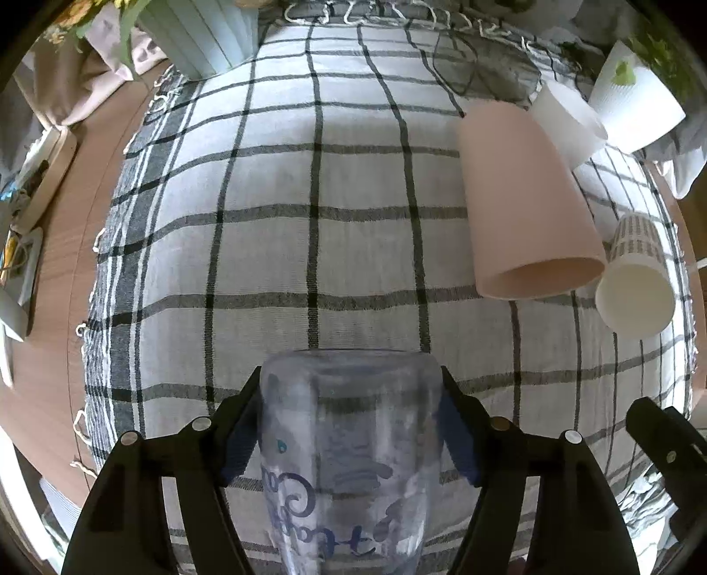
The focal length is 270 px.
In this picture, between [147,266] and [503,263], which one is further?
[147,266]

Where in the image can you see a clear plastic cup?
[349, 452]

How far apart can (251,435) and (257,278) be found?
0.290ft

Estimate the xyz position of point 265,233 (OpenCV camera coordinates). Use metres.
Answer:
(-0.049, -0.039, 0.149)

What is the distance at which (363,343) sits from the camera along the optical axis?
0.454 feet

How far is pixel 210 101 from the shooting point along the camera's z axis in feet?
0.58

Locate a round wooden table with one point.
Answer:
(52, 309)

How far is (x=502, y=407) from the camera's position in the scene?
0.13 m

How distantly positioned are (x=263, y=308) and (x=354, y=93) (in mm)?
185

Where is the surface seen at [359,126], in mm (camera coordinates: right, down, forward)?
(6, -126, 168)

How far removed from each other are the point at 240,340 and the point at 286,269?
0.05 m

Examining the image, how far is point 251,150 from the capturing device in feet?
0.53

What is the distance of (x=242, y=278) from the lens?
0.472 ft

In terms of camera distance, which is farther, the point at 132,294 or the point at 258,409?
the point at 132,294

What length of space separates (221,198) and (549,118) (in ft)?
0.80

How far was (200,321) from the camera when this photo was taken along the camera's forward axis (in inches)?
5.47

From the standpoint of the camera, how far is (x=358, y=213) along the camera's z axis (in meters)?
0.15

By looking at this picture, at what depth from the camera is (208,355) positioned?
0.14 m
